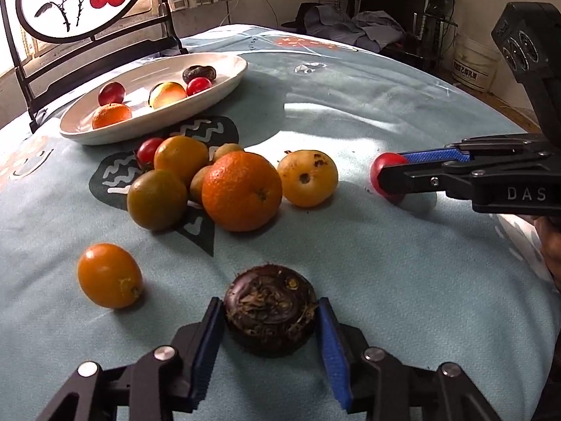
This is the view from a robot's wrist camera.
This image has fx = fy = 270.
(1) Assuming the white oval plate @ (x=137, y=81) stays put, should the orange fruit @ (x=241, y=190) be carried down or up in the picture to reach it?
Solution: up
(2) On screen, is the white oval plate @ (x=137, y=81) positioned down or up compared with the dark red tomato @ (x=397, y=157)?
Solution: up
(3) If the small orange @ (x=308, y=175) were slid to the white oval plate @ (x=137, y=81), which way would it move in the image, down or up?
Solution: up
